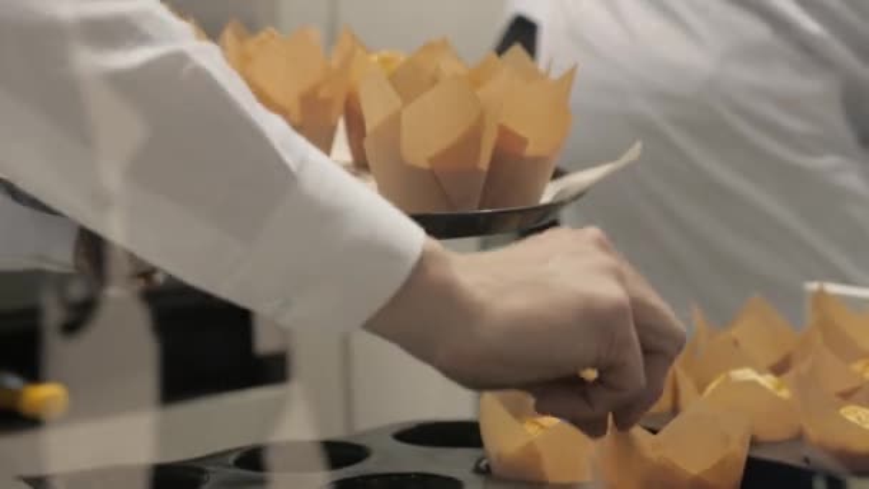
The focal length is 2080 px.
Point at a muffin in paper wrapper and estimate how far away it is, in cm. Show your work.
Pixel: (465, 129)
Endpoints: (368, 135), (568, 126)
Apparent size = sqrt((568 - 368)^2 + (135 - 126)^2) = 200 px
True size: about 8.3 cm
Distance from the camera = focal length * true size / apparent size = 2080 * 8.3 / 200 = 86.3 cm
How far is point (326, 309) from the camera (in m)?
0.695
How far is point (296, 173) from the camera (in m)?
0.686
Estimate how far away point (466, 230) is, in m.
0.821
